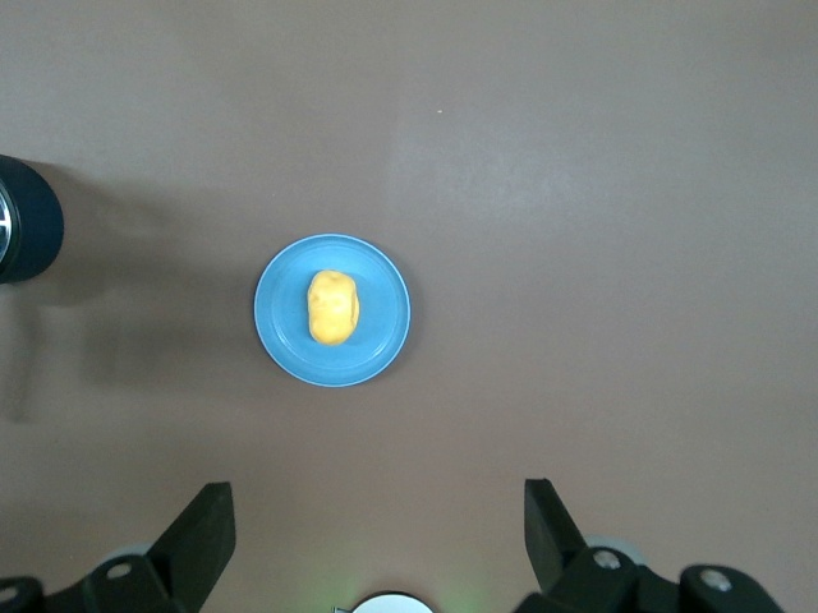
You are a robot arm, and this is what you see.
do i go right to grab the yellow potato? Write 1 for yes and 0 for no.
0

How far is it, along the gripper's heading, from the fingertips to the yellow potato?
approx. 44.0 centimeters

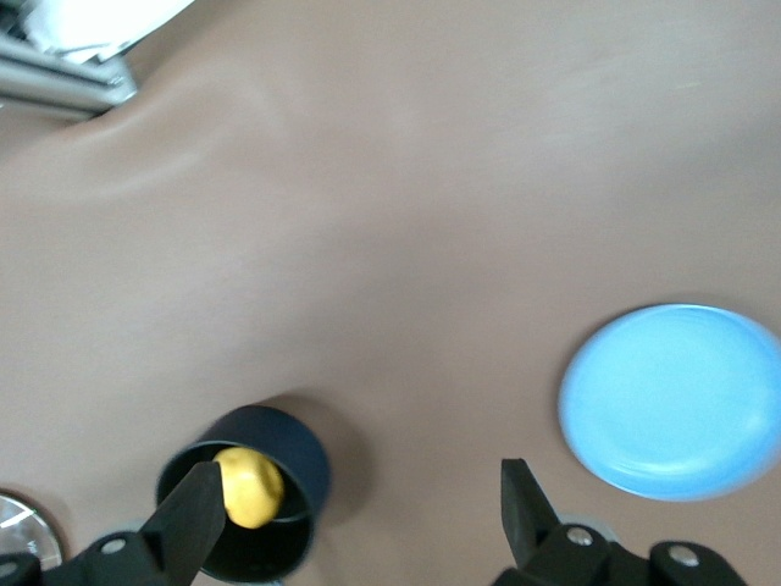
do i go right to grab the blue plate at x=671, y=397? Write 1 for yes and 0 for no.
1

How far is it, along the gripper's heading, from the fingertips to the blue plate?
approx. 28.3 centimeters

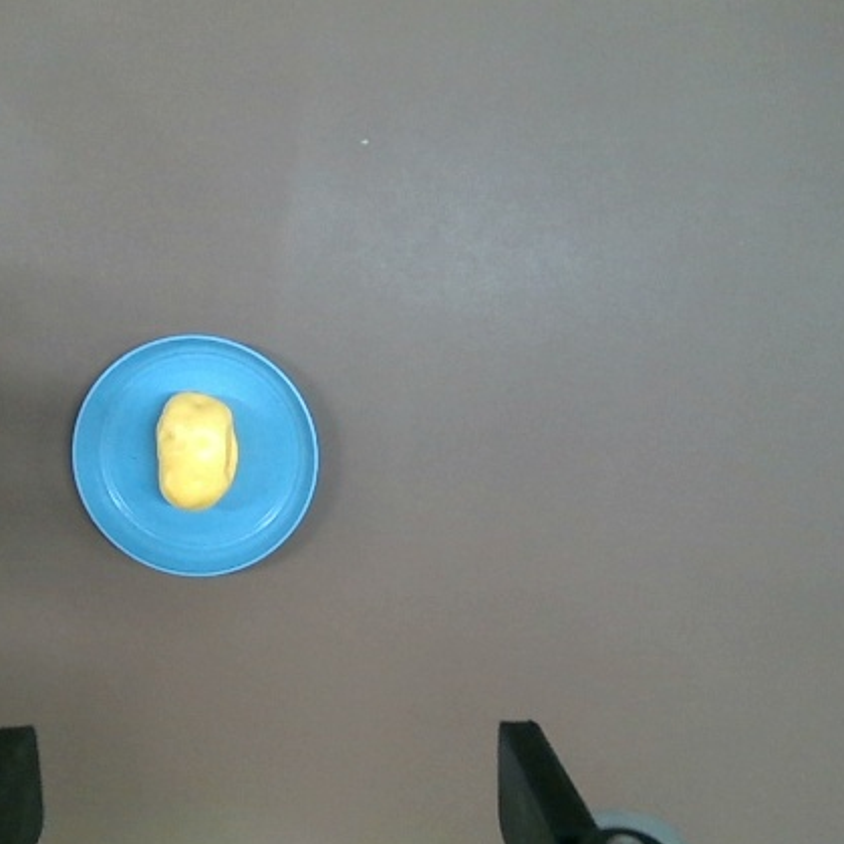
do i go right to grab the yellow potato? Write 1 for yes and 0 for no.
0

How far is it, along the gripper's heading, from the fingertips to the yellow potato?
approx. 44.0 centimeters

